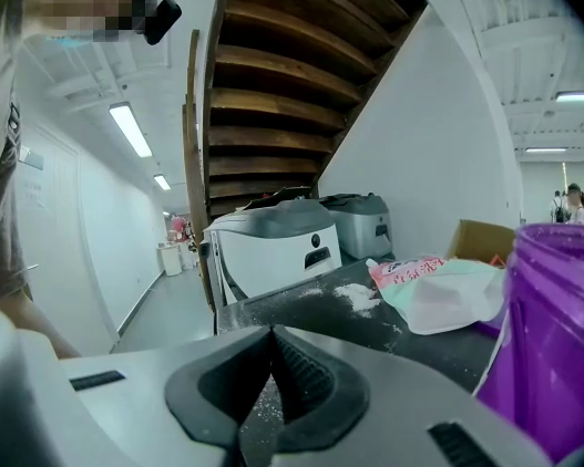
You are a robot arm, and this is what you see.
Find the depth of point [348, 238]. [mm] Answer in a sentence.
In this image, the depth of point [348, 238] is roughly 1066 mm.

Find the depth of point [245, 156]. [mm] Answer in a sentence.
In this image, the depth of point [245, 156] is roughly 1380 mm.

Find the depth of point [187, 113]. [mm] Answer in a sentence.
In this image, the depth of point [187, 113] is roughly 1112 mm.

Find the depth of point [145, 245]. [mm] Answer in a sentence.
In this image, the depth of point [145, 245] is roughly 2711 mm.

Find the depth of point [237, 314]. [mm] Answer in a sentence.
In this image, the depth of point [237, 314] is roughly 298 mm.

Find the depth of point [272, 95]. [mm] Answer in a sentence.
In this image, the depth of point [272, 95] is roughly 1001 mm.

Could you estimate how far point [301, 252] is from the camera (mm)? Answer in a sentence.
The depth at point [301, 252] is 595 mm.

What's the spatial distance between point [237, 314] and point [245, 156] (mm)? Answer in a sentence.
The segment joining point [237, 314] and point [245, 156] has a length of 1406 mm.

